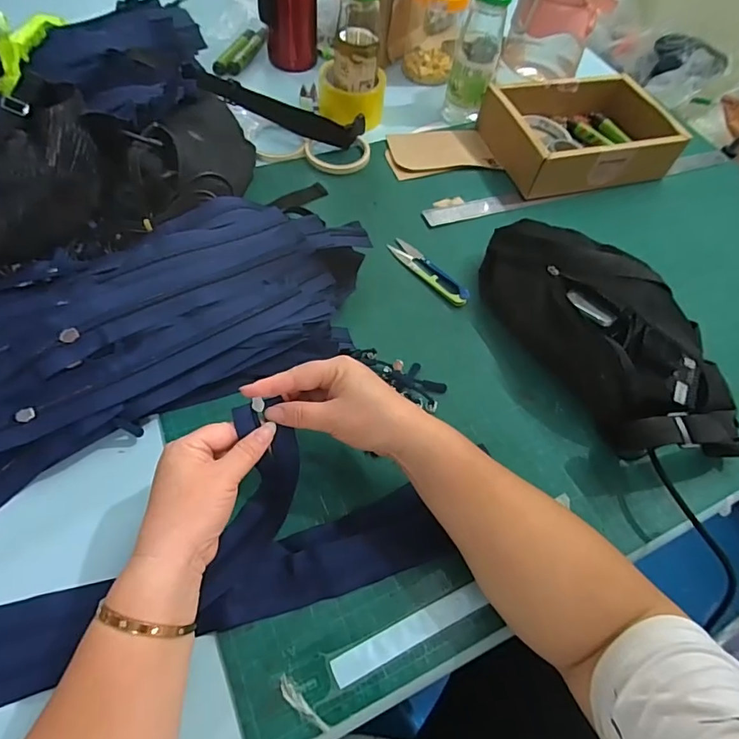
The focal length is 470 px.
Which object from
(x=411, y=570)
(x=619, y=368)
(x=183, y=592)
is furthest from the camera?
(x=619, y=368)

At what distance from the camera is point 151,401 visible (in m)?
0.413

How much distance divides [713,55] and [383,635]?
6.494 feet

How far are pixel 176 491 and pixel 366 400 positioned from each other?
0.145m

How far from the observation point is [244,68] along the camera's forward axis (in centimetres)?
72.7

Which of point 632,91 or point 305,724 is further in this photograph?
point 632,91

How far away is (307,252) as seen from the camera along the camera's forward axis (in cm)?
49.4

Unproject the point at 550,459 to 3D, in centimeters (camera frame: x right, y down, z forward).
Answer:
(17.4, 8.6, 44.9)

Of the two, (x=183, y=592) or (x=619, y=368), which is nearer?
(x=183, y=592)

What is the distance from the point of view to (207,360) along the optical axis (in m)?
0.434

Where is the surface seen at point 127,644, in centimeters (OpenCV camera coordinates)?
(-14.5, 16.5, 28.0)

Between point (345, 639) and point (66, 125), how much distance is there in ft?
1.755

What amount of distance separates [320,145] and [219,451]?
0.484 metres

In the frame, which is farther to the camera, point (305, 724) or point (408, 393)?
point (408, 393)

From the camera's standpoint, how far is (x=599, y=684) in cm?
30.1

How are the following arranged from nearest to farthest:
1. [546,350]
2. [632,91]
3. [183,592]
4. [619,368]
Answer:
1. [183,592]
2. [619,368]
3. [546,350]
4. [632,91]

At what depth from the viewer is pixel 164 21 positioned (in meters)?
0.731

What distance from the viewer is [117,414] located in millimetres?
397

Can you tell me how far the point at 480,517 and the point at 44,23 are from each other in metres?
0.818

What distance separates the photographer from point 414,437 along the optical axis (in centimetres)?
34.7

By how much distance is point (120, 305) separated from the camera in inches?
15.54

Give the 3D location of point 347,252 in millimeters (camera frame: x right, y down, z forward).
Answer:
(-24, -129, 515)

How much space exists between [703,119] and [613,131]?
0.997 m
